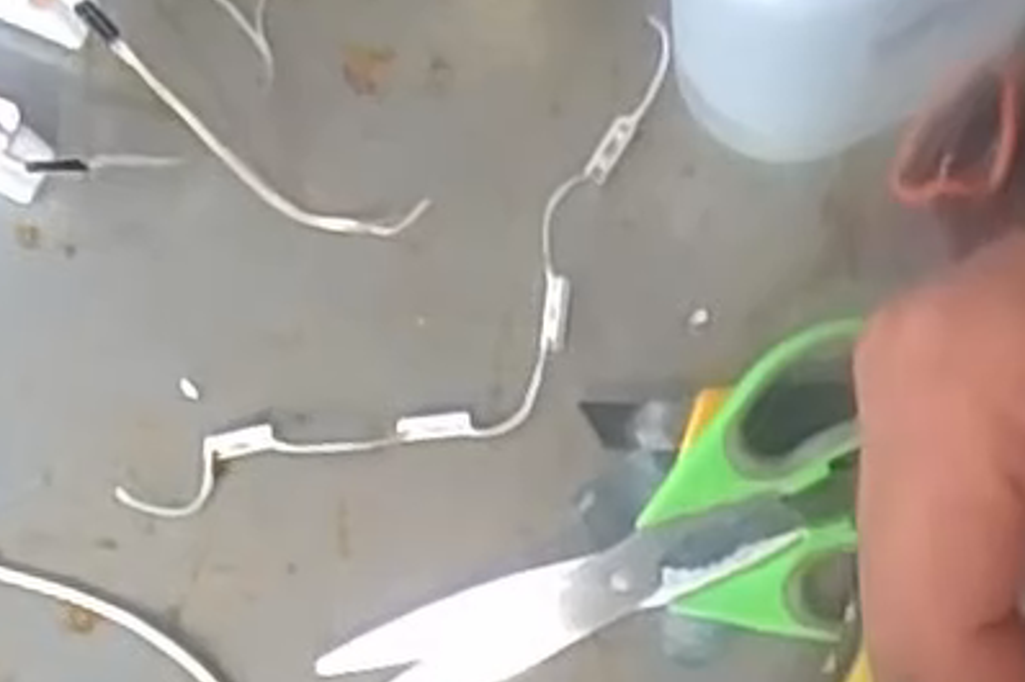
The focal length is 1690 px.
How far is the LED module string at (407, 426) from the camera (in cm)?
60.0
